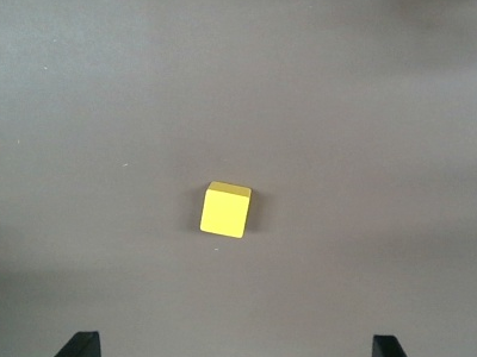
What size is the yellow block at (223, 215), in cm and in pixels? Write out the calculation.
Actual size ≈ 6.1 cm
Edges: (220, 235), (230, 184)
Apparent size = √((230 - 220)² + (235 - 184)²) = 52 px
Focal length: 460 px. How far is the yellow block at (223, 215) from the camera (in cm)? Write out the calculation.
Distance = focal length × actual size / apparent size = 460 × 6.1 / 52 = 54.0 cm
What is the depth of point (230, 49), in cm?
53.7
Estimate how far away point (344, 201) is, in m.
0.572
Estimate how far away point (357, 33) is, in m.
0.534
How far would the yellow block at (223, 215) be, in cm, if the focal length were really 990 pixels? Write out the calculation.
Distance = focal length × actual size / apparent size = 990 × 6.1 / 52 = 116.1 cm
